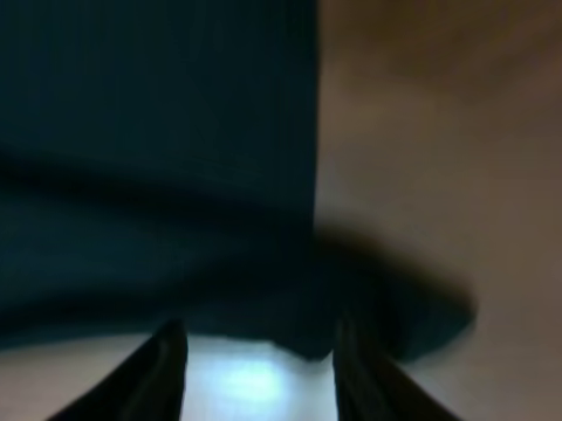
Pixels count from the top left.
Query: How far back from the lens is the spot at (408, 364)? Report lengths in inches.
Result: 8.6 in.
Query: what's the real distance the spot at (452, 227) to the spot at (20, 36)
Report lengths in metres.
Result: 0.252 m.
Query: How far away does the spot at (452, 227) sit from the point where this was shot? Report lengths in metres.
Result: 0.200 m.
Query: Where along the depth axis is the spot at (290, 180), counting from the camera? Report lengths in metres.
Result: 0.198 m.
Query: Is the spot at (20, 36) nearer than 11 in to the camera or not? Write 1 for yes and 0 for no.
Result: 1
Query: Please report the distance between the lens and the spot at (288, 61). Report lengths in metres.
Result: 0.187 m.
